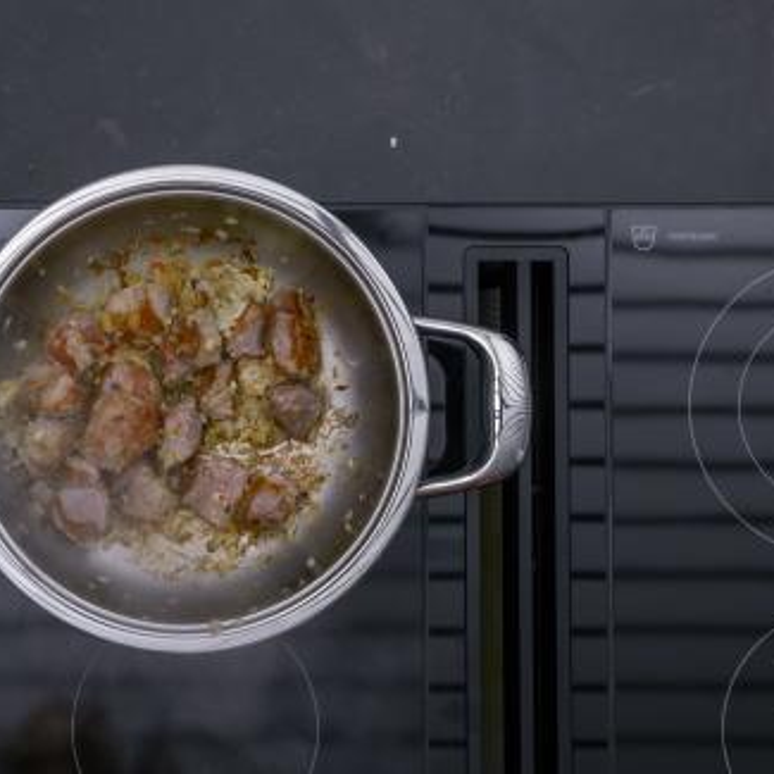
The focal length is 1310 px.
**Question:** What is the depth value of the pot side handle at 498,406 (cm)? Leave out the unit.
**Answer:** 70.4

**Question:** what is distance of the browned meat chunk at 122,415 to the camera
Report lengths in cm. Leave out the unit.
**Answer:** 73.8

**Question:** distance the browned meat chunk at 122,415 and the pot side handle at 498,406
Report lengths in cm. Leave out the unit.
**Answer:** 20.7

